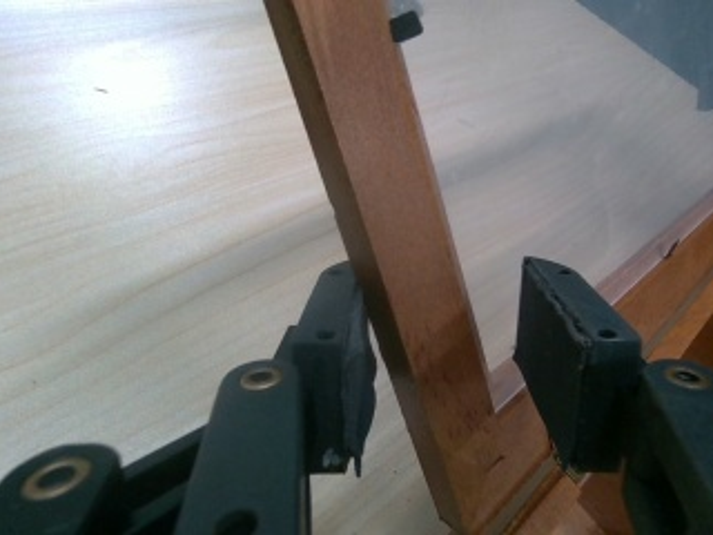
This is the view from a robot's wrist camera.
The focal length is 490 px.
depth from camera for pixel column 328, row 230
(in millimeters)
206 millimeters
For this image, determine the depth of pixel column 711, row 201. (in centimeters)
18.9 centimeters
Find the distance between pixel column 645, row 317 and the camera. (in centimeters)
15.1 centimeters
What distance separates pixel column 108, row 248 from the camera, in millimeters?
175 millimeters
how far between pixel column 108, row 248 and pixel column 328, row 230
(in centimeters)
8.1 centimeters
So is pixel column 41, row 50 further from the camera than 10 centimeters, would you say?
Yes
